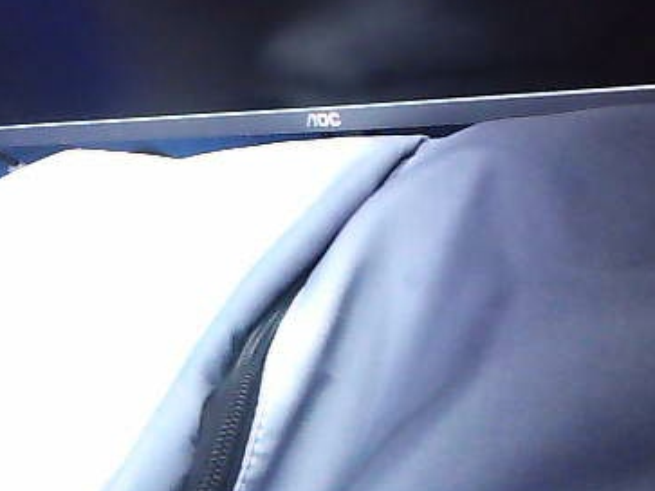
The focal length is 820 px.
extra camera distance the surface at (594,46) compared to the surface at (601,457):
26.0 cm
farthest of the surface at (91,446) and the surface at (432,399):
the surface at (91,446)
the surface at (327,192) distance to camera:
31.7 cm
